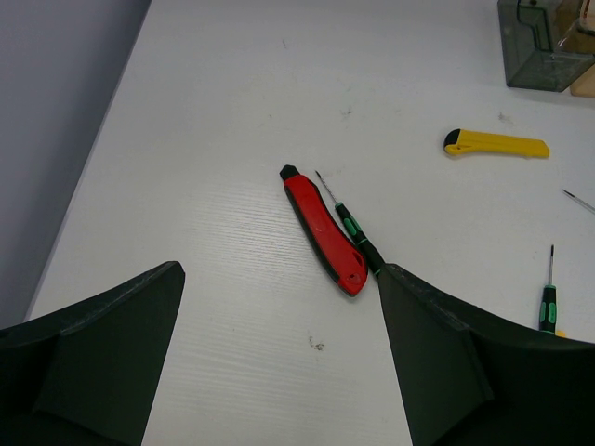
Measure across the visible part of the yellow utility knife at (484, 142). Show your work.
Physical size ≈ 12.1 cm
Edges: (444, 142), (545, 144)
Apparent size = √((545 − 444)² + (144 − 142)²) = 101 px
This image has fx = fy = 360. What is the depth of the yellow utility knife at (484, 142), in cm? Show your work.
Distance from the camera = focal length × physical size / apparent size = 360 × 12.1 / 101 = 43.1 cm
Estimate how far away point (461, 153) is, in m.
0.420
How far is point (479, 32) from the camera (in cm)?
48.4
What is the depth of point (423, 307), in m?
0.101
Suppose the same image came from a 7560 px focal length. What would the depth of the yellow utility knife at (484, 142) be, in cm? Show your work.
Distance from the camera = focal length × physical size / apparent size = 7560 × 12.1 / 101 = 905.7 cm
